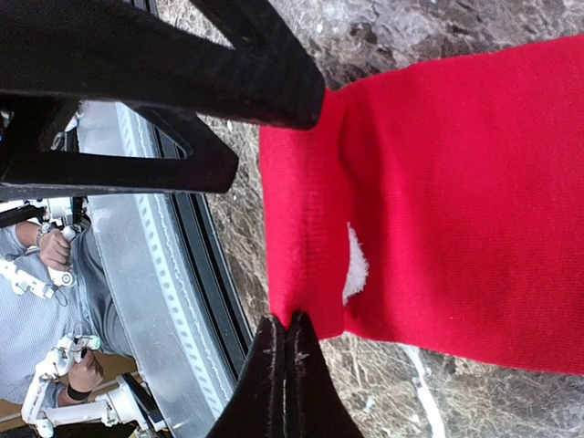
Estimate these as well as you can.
Q1. how far is it pixel (406, 405) to pixel (381, 83)
I need it in mm. Number only.
A1. 108

Q2. Of pixel (406, 405) and pixel (161, 397), which is a longer way from the camera?
A2. pixel (161, 397)

Q3. How long would a straight line from pixel (213, 188) to pixel (19, 133) be? I need it in mm. Number only.
A3. 62

Q4. Pixel (325, 336) is how far from pixel (368, 110)? I need it in mm. Number only.
A4. 66

Q5. Depth to pixel (368, 110), please. I need it in mm. Number only.
A5. 80

Q6. Estimate depth: pixel (325, 336). I need it in mm. Number only.
A6. 87

